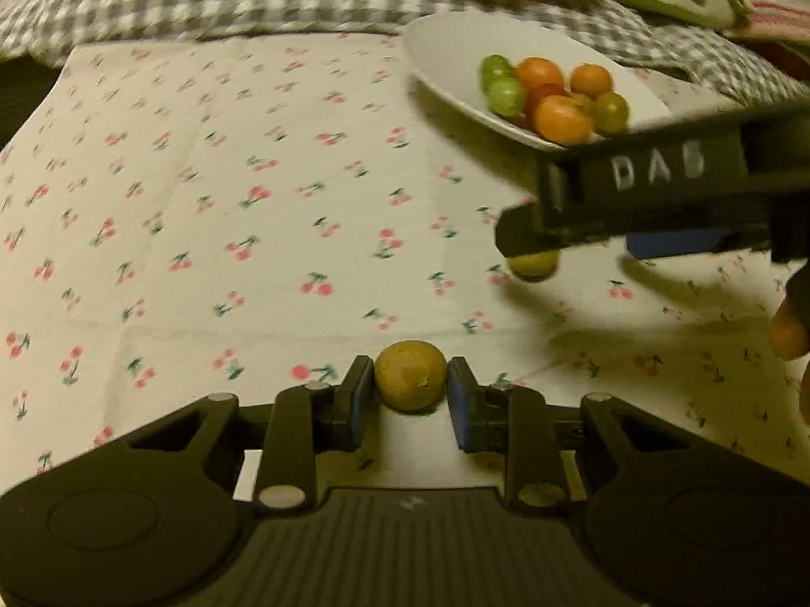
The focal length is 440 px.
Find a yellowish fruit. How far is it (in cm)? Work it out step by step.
Location: (408, 368)
Endpoints: (411, 340), (411, 412)
Size in pixels = 412 − 340 = 72 px
Actual size ≈ 2.5 cm
Depth = focal length × actual size / size in pixels = 440 × 2.5 / 72 = 15.3 cm
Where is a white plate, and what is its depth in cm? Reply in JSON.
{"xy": [444, 45], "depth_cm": 30.2}
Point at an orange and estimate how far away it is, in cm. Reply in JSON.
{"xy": [559, 120], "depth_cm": 24.1}
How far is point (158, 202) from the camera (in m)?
0.21
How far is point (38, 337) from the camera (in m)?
0.15
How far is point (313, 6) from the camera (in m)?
0.34
